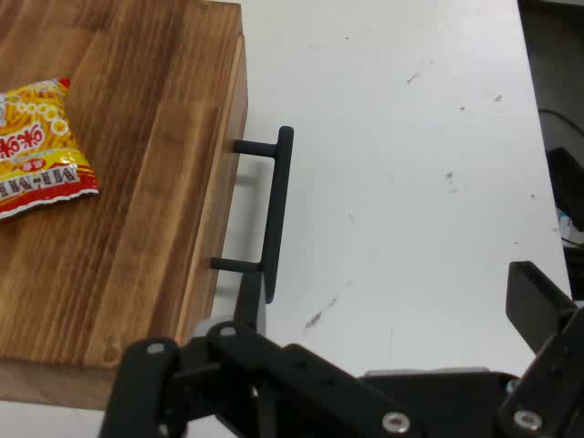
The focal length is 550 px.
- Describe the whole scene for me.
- A brown wooden piece with a black bar handle on its side sits on a white, slightly scuffed surface. A shiny yellow and red packet lies on top of the wood at the left. Parts of a black gripper fill the bottom of the view, with one finger close to the handle.
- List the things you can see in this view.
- I can see a wooden box or drawer with a black handle, a yellow and red snack packet, a white tabletop and a black gripper.
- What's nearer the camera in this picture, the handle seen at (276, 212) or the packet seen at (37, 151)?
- The packet.
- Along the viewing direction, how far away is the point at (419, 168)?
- ~58.3 cm.
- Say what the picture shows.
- The picture shows a black gripper near the handle of a wooden box or drawer that has a colorful snack packet on top.
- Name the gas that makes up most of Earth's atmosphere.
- Nitrogen makes up most of Earth's atmosphere.
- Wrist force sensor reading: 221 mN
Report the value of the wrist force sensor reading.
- The wrist force sensor reads 221 mN.
